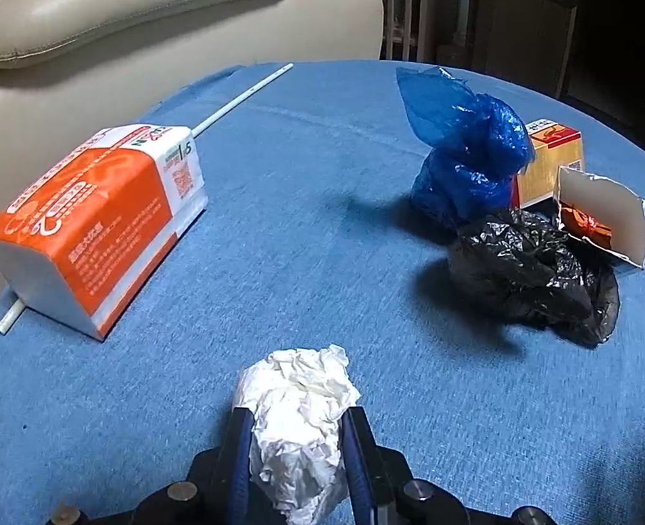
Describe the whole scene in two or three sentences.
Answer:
A black gripper holds a crumpled white wad over a table covered with blue cloth. An orange and white box lies on the left near a thin white stick, while a crumpled blue bag, a crumpled black bag and small boxes are grouped on the right. Part of a cream-coloured padded seat shows behind the table.
What's the camera's distance to the crumpled white paper wad seen at (301,429) (millimetres)?
Answer:
105
Distance of the crumpled white paper wad seen at (301,429) relative to the blue-covered table seen at (357,279) (millimetres)?
Answer:
130
Estimate how far from the lens the blue-covered table seen at (357,279) is. [millimetres]
Answer:
226
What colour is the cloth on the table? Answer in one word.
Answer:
Blue
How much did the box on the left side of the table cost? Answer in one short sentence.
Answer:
I can't tell its price from the photo.
